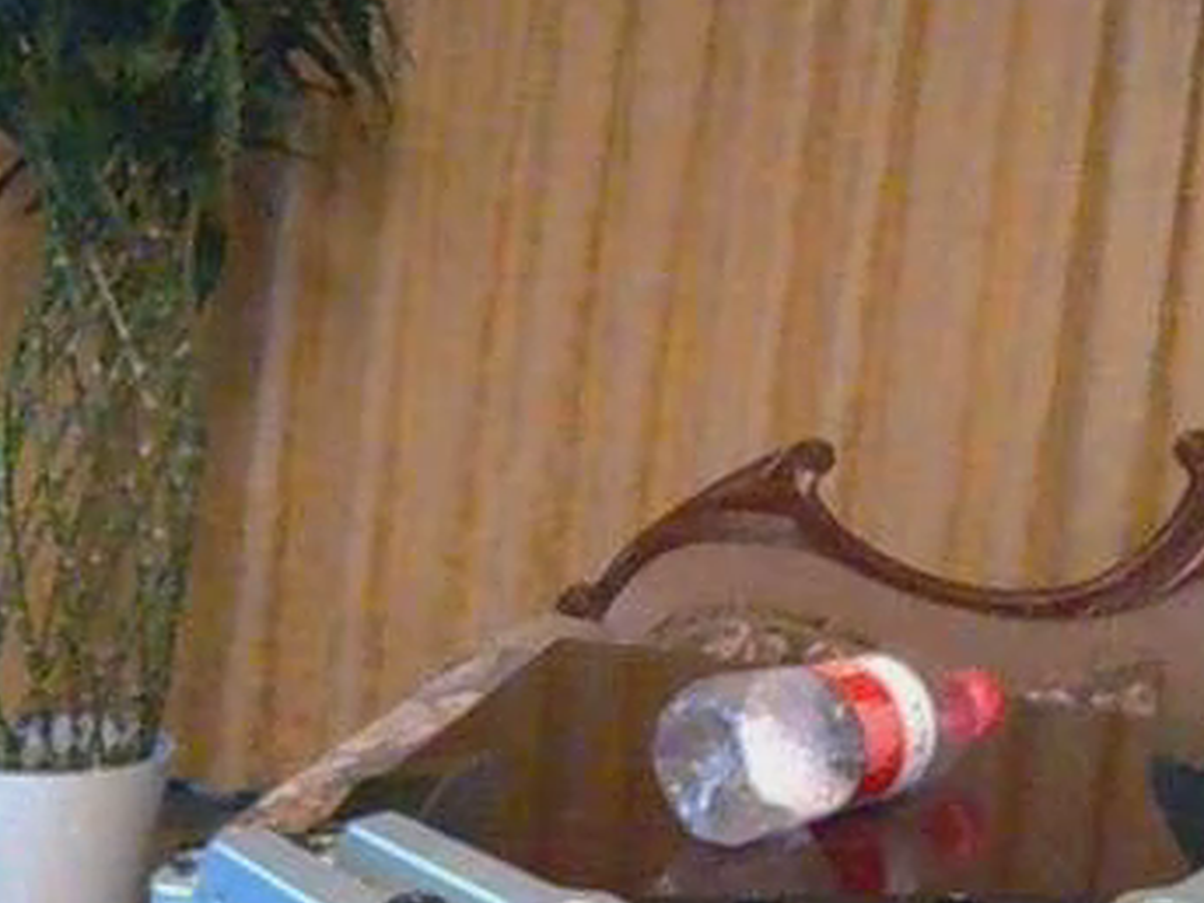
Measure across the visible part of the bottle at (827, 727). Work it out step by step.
Real size ≈ 5.9 cm
Opposite edges: (808, 665), (851, 802)
Size in the image = √((851 - 808)² + (802 - 665)²) = 144 px
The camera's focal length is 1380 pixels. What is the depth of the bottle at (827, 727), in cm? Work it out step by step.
Depth = focal length · real size / size in the image = 1380 · 5.9 / 144 = 56.5 cm
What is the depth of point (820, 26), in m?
2.466
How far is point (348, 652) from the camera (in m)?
2.551
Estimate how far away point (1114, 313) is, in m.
2.423
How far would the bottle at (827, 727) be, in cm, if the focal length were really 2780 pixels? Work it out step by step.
Depth = focal length · real size / size in the image = 2780 · 5.9 / 144 = 113.9 cm
